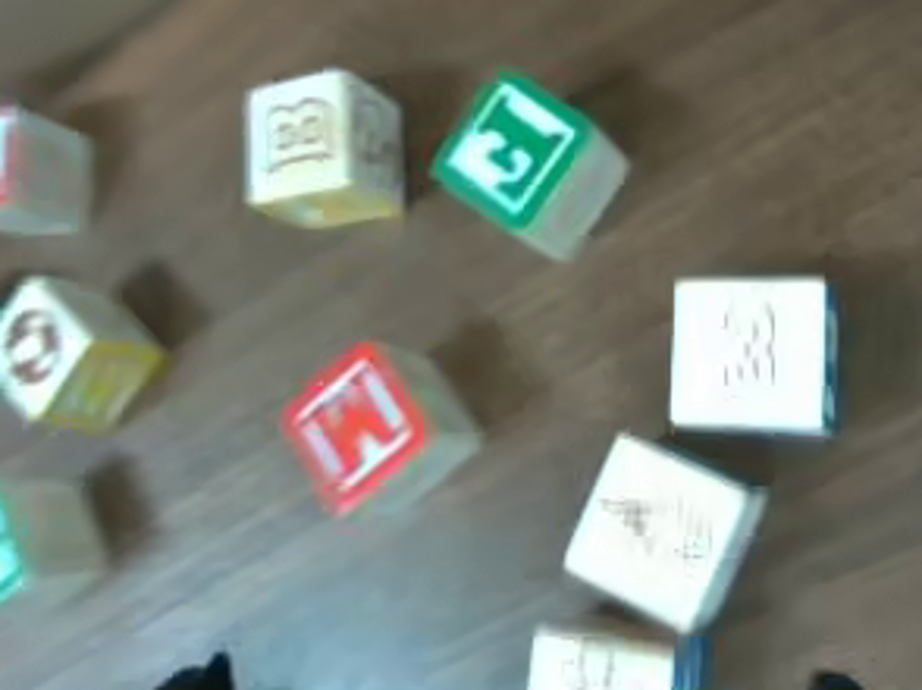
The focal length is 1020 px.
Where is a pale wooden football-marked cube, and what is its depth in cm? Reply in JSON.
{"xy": [324, 145], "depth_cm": 25.2}
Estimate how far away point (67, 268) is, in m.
0.32
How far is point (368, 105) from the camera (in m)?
0.26
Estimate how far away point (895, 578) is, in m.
0.22
